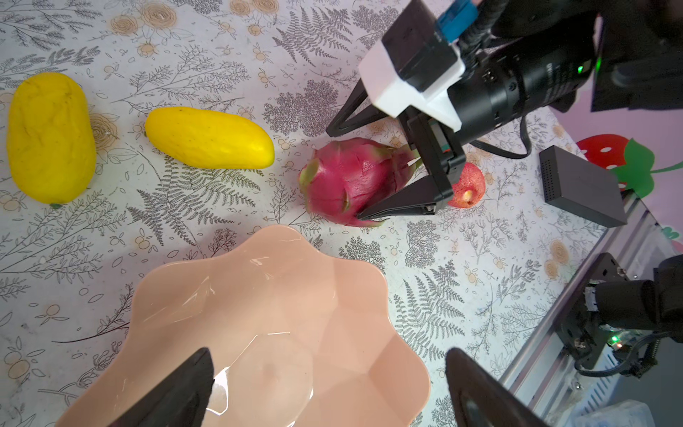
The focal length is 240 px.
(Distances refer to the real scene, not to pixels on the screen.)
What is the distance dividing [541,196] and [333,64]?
0.400 metres

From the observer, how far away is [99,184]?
9.13 inches

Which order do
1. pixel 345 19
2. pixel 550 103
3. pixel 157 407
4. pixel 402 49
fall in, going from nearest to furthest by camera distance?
1. pixel 157 407
2. pixel 402 49
3. pixel 550 103
4. pixel 345 19

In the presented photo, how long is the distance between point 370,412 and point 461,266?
20.4 cm

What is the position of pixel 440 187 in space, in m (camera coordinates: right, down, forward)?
(0.080, -0.024, 0.177)

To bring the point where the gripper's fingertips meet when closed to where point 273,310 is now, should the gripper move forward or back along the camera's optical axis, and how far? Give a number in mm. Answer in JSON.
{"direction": "forward", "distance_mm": 132}

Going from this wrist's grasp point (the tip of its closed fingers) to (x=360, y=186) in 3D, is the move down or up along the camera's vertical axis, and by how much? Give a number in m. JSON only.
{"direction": "up", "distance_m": 0.079}

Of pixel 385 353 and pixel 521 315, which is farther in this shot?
pixel 521 315

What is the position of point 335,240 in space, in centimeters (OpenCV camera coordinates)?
(0.3, 2.0, 28.1)

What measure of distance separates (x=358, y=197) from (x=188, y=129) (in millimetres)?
173

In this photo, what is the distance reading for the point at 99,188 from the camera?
0.231 m

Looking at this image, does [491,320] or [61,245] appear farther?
[491,320]

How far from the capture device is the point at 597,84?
159mm

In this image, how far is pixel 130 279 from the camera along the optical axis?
21.9cm

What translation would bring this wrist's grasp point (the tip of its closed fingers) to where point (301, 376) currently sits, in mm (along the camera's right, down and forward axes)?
(-29, 90, 139)

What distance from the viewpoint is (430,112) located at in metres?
0.158

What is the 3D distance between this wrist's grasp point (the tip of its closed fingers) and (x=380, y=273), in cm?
10.5

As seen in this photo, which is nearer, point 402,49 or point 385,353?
point 402,49

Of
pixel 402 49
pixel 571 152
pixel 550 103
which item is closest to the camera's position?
pixel 402 49

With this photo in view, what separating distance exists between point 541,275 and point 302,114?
413 millimetres

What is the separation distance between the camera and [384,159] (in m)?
0.212

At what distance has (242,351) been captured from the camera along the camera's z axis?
0.737 ft

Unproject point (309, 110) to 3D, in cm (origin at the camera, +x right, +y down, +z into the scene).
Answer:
(-3.1, -13.8, 31.8)

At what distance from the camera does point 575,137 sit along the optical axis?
0.516m

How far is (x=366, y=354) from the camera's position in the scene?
0.756ft

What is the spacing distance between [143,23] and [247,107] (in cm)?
15.3

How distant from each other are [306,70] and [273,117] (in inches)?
3.58
